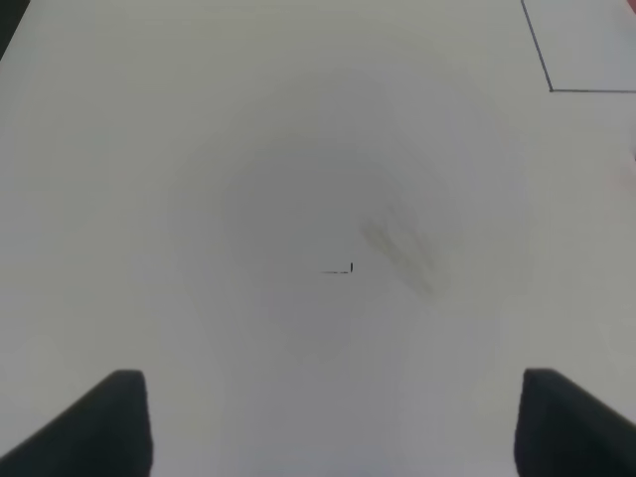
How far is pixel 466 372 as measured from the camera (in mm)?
368

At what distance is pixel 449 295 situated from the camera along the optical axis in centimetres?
39.8

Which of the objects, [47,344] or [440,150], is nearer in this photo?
[47,344]

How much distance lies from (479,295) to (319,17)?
31.0 cm

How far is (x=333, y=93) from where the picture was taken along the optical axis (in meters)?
0.505

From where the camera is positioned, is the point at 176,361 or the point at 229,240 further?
the point at 229,240

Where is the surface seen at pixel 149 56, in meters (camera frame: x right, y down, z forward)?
(-0.146, -0.156, 0.532)

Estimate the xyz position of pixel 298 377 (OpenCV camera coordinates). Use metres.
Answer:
(-0.011, 0.086, 0.366)

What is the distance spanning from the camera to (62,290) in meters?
0.399

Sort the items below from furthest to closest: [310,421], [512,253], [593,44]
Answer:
[593,44] → [512,253] → [310,421]

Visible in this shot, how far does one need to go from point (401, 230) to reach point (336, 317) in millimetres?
83

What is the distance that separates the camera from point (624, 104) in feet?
1.626

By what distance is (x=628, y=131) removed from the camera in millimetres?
479

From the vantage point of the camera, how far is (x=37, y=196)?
44.4 centimetres

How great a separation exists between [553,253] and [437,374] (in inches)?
4.85

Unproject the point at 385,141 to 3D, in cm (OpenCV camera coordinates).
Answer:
(5.4, -7.3, 47.5)

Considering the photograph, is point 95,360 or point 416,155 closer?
point 95,360

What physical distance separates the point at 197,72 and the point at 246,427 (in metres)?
0.310

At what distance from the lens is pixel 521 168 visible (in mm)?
458

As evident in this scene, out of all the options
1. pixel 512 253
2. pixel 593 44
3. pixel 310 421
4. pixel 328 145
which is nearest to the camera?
pixel 310 421

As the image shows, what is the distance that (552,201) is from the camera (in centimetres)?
44.1

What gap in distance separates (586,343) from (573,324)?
1.4 centimetres

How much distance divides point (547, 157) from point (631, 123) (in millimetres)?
81
